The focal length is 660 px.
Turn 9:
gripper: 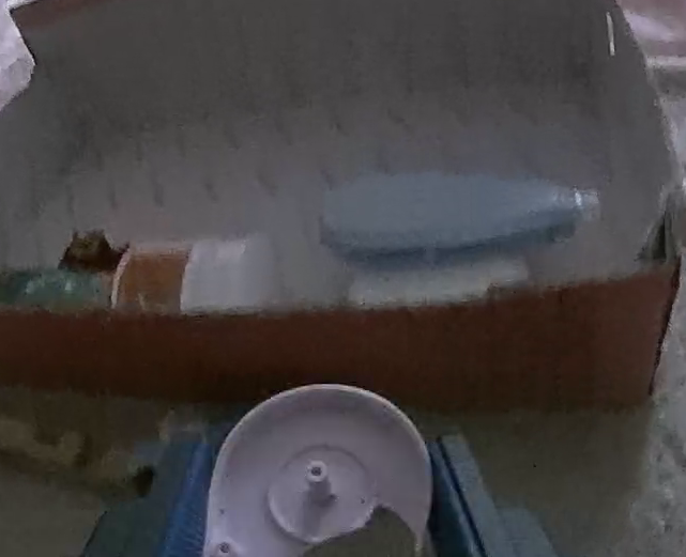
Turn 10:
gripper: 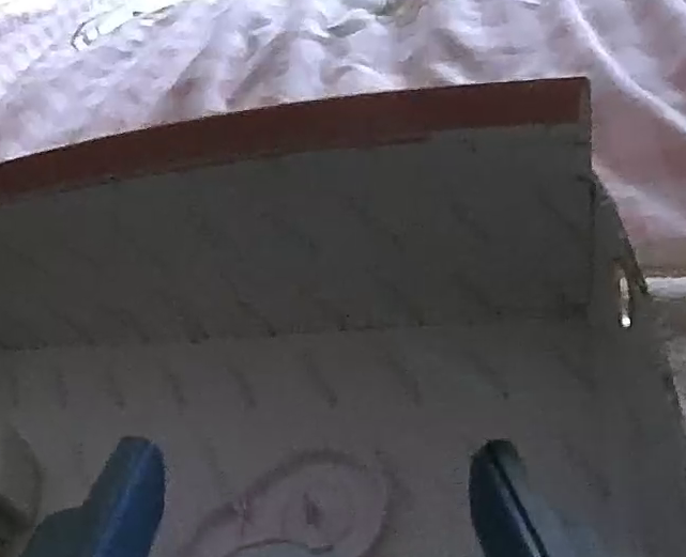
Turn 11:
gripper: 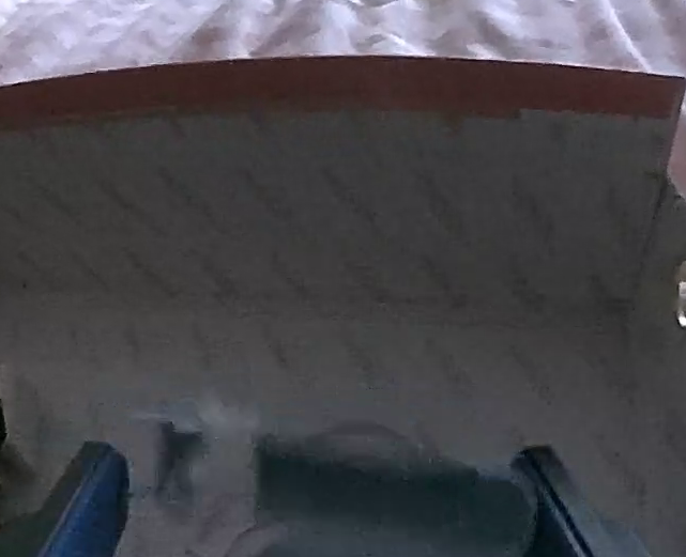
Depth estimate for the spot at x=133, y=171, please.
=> By my estimate, the spot at x=133, y=171 is 0.198 m from the camera.
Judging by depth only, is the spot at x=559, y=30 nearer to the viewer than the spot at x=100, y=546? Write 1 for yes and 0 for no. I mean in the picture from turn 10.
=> 0
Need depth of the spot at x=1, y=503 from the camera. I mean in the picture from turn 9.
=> The distance from the camera to the spot at x=1, y=503 comes out to 0.196 m.
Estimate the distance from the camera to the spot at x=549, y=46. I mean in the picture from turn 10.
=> The distance from the camera to the spot at x=549, y=46 comes out to 0.335 m.
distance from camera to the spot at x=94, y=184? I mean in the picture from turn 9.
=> The spot at x=94, y=184 is at a depth of 0.313 m.
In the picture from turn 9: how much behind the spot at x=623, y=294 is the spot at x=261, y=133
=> The distance from the camera to the spot at x=261, y=133 minus the distance to the spot at x=623, y=294 comes out to 0.162 m.
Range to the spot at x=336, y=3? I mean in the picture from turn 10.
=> The spot at x=336, y=3 appears at a camera distance of 0.452 m.
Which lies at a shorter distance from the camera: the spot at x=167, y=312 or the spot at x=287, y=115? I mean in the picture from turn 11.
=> Between the spot at x=167, y=312 and the spot at x=287, y=115, the one closer to the camera is the spot at x=287, y=115.
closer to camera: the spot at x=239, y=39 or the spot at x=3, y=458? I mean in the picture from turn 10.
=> For the spot at x=239, y=39 versus the spot at x=3, y=458, closer to the camera is the spot at x=3, y=458.
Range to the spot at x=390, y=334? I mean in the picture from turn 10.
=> Relative to the camera, the spot at x=390, y=334 sits at a depth of 0.220 m.
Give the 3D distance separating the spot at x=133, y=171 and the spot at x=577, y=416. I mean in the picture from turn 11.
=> Taking depth into account, the spot at x=133, y=171 and the spot at x=577, y=416 are 0.154 m apart.
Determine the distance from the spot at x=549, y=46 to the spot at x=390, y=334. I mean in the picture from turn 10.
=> The real-world distance between the spot at x=549, y=46 and the spot at x=390, y=334 is approximately 0.211 m.
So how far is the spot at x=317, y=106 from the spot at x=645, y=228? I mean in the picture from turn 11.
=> The distance of the spot at x=317, y=106 from the spot at x=645, y=228 is about 0.100 m.
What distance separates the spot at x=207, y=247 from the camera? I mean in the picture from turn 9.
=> The z-distance from the camera to the spot at x=207, y=247 is 0.192 m.
